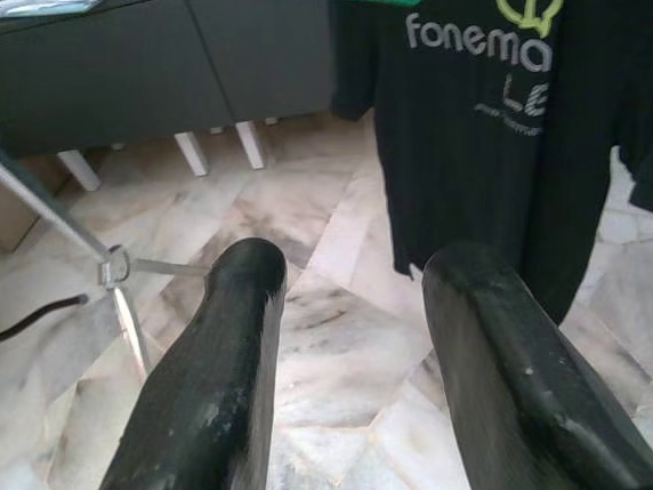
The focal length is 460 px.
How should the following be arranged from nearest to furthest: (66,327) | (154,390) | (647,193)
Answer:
(154,390) → (647,193) → (66,327)

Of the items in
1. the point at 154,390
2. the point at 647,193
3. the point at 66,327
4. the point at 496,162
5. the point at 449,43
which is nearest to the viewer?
the point at 154,390

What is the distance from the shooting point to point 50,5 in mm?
1065

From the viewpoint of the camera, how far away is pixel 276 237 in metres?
1.167

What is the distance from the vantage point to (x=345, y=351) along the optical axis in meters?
0.906

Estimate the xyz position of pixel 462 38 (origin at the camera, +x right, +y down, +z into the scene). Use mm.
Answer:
(128, -195, 426)

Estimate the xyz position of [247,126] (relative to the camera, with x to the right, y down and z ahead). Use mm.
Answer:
(-230, -344, 1314)

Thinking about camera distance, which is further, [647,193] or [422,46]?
[422,46]

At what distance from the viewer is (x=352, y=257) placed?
1062 millimetres

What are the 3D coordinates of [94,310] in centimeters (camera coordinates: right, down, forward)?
(-58.0, 16.3, 112.0)

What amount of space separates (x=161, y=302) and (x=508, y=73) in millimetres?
935

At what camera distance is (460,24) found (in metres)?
0.418

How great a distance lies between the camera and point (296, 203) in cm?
123.9

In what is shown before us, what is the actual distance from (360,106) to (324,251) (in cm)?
54.1

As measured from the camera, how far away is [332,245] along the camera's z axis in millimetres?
1103

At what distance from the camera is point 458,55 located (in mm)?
446

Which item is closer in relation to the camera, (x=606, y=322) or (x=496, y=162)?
(x=496, y=162)

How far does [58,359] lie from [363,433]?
72.9cm

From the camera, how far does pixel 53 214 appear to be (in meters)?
0.684

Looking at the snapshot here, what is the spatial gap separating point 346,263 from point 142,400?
3.266 ft

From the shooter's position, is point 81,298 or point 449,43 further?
point 81,298

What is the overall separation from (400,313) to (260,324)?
88.9 cm

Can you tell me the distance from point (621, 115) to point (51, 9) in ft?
4.020
